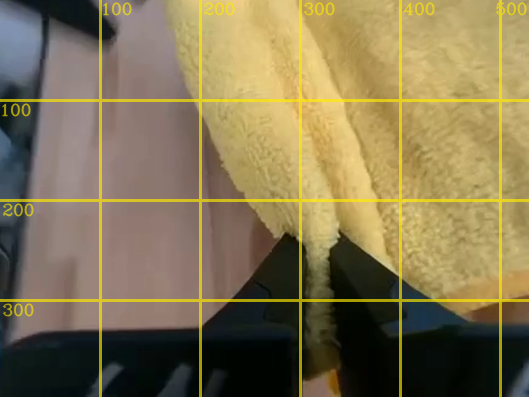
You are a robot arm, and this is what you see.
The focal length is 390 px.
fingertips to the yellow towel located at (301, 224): 10mm
